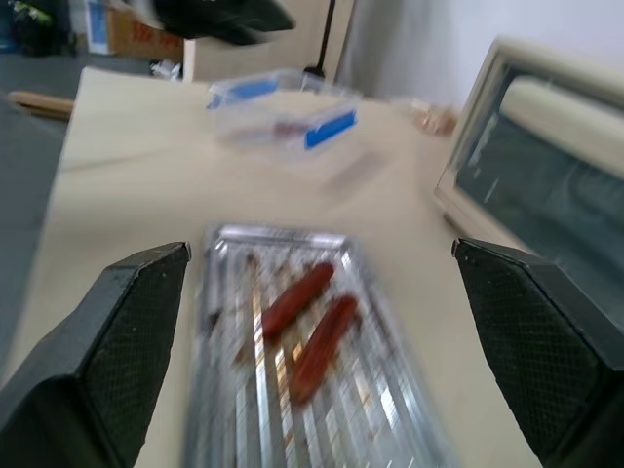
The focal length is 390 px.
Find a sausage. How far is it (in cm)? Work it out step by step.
Location: (313, 363)
Edge pixels: (308, 341), (333, 354)
Size in pixels = sqrt((333 - 308)^2 + (354 - 341)^2) = 28 px
True size: about 1.8 cm
Distance from the camera = focal length * true size / size in pixels = 390 * 1.8 / 28 = 25.1 cm
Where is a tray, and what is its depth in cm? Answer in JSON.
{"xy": [369, 416], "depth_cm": 22.5}
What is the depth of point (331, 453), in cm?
20.4
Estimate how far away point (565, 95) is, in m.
0.299
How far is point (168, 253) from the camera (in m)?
0.089
